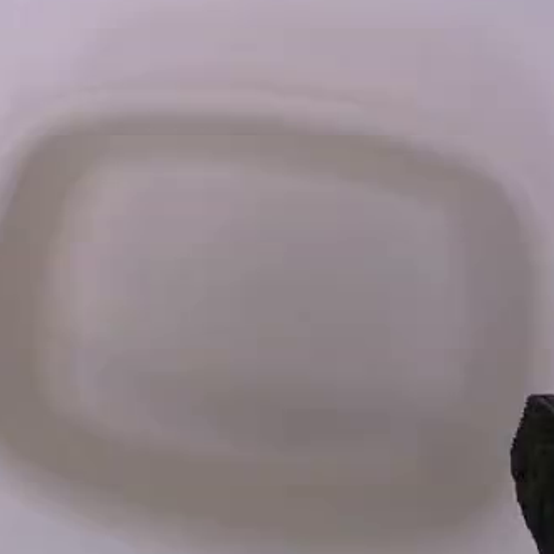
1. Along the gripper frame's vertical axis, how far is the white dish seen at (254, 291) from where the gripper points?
down 67 mm
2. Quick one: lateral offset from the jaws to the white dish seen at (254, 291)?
right 17 mm
